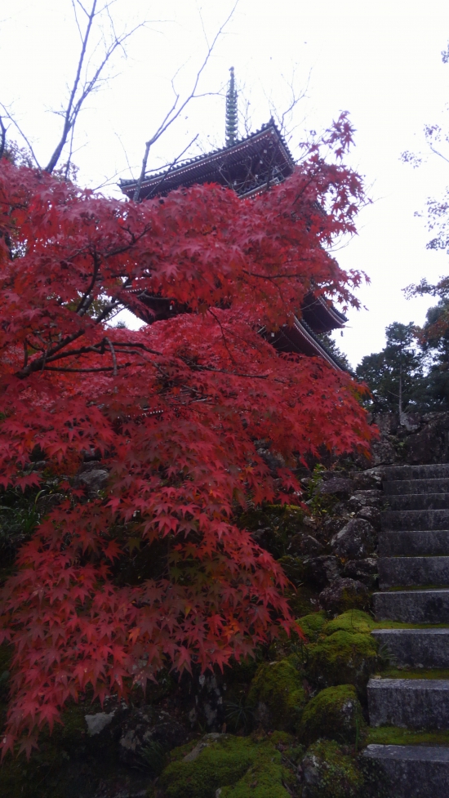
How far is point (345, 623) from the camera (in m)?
4.133
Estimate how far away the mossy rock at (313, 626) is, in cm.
430.9
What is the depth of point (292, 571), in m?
4.934
